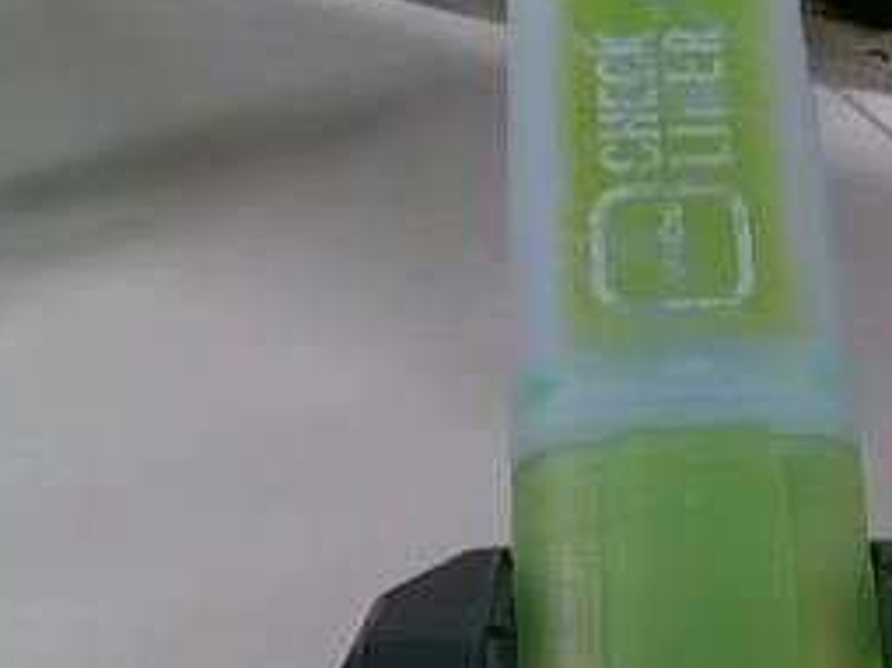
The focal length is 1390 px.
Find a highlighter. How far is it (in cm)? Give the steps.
Location: (680, 316)
Edges: (520, 355), (842, 347)
Size in pixels = √((842 − 520)² + (355 − 347)²) = 322 px
Physical size ≈ 2.3 cm
Distance = focal length × physical size / size in pixels = 1390 × 2.3 / 322 = 9.9 cm
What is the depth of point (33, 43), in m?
0.258
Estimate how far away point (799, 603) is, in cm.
8.7
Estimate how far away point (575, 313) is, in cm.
9.8
